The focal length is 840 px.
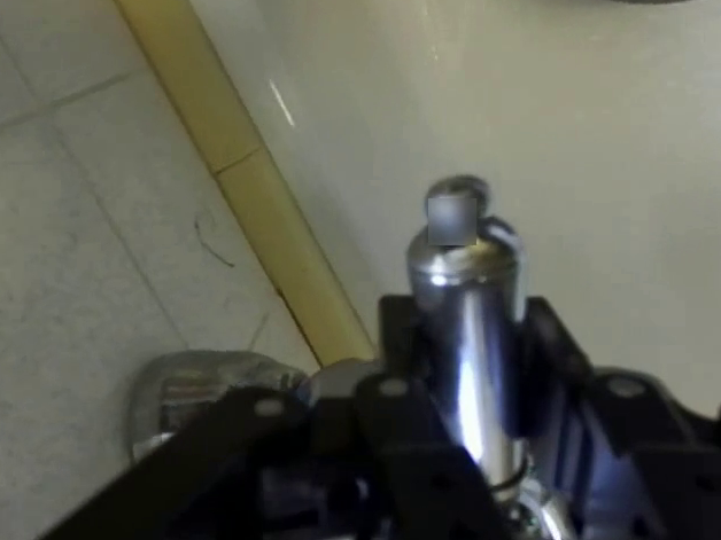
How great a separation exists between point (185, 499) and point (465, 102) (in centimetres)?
42.2

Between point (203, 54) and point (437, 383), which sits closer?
point (437, 383)

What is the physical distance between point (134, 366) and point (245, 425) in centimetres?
13.8

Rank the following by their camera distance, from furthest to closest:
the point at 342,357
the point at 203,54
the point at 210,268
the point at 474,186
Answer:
the point at 342,357, the point at 203,54, the point at 210,268, the point at 474,186

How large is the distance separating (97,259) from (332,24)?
0.868ft

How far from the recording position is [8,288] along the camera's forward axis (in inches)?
8.00

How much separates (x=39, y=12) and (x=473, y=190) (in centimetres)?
18.9

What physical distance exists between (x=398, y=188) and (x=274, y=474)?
38.9 cm

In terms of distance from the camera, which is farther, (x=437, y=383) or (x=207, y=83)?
(x=207, y=83)

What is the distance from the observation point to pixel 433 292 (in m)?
0.14

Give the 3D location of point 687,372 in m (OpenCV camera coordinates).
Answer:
(0.203, 0.064, 0.544)

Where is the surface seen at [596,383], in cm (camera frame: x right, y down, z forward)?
(3.6, 1.7, 13.2)

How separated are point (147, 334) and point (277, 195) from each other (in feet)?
0.40

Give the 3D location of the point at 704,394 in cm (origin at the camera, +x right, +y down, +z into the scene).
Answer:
(21.6, 7.9, 54.9)

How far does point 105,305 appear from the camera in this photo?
238 mm

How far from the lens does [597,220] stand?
512mm

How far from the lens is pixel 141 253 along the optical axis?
26.9 centimetres

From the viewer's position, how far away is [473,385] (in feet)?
0.49

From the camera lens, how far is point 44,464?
192 mm

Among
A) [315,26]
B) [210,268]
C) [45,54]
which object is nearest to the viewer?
[45,54]

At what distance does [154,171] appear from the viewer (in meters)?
0.30

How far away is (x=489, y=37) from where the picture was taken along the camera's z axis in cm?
48.0

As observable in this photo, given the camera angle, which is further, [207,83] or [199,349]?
[207,83]
